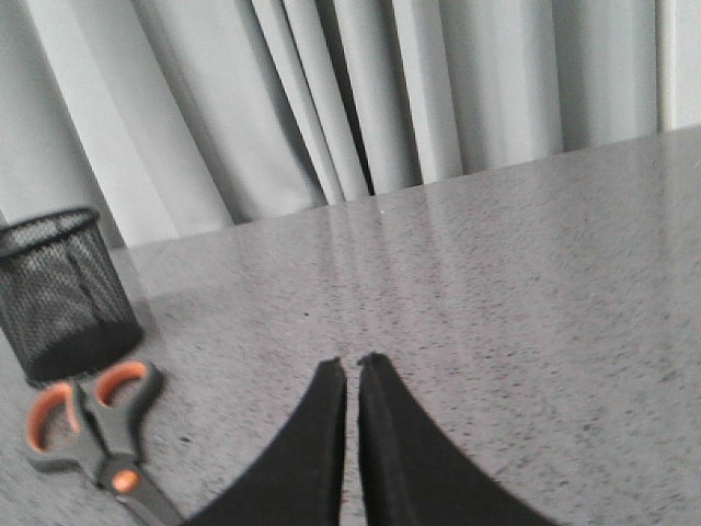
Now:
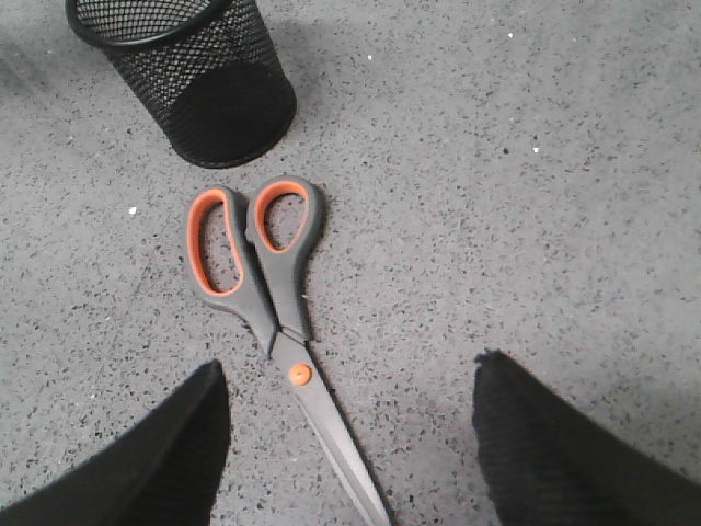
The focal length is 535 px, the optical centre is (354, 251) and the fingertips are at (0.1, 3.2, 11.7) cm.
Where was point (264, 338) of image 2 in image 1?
[92, 466]
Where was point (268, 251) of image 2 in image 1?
[104, 408]
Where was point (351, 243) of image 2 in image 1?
[183, 393]
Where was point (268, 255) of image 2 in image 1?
[103, 411]
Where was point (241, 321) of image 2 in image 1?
[71, 473]
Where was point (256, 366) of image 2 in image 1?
[83, 501]
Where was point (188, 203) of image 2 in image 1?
[33, 400]
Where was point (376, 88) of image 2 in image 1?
[209, 311]
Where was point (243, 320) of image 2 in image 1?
[73, 463]
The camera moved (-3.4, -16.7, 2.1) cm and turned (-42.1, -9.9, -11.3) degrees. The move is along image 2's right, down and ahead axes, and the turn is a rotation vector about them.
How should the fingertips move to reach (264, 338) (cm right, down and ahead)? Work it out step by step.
Same point in image 1: (92, 466)
Lens distortion: small
Corrected for the turn = (92, 466) rotated by (42.1, 9.9, 11.3) degrees = (202, 9)
Disparity in y = 9 - 338 = -329 px
Pixels from centre = 9 - 251 = -242 px
Depth = (focal length * move down - pixels from centre * move ahead) / disparity = (535 * (-16.7) - (-242) * 2.1) / (-329) = (-8934.5 - (-508.2)) / (-329) = -8426.3 / (-329) = 25.6 cm
Right of the camera = (x - centre x) * depth / focal length = (264 - 354) * 25.6 / 535 = -4.3 cm
Down from the camera = (y - centre y) * depth / focal length = (338 - 251) * 25.6 / 535 = 4.2 cm
Offset = (right, down, depth) - fingertips = (-4.3, 4.2, 25.6) - (0.1, 3.2, 11.7) = (-4.4, 1.0, 13.9) cm
Between the fingers? no
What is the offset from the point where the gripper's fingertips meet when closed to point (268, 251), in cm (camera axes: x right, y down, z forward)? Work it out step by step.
Same point in image 1: (104, 408)
Lens distortion: small
Corrected for the turn = (104, 408) rotated by (42.1, 9.9, 11.3) degrees = (209, -50)
Disparity in y = -50 - 251 = -301 px
Pixels from centre = -50 - 251 = -301 px
Depth = (focal length * move down - pixels from centre * move ahead) / disparity = (535 * (-16.7) - (-301) * 2.1) / (-301) = (-8934.5 - (-632.1)) / (-301) = -8302.4 / (-301) = 27.6 cm
Right of the camera = (x - centre x) * depth / focal length = (268 - 354) * 27.6 / 535 = -4.4 cm
Down from the camera = (y - centre y) * depth / focal length = (251 - 251) * 27.6 / 535 = 0.0 cm
Offset = (right, down, depth) - fingertips = (-4.4, 0.0, 27.6) - (0.1, 3.2, 11.7) = (-4.5, -3.2, 15.9) cm
Between the fingers? no
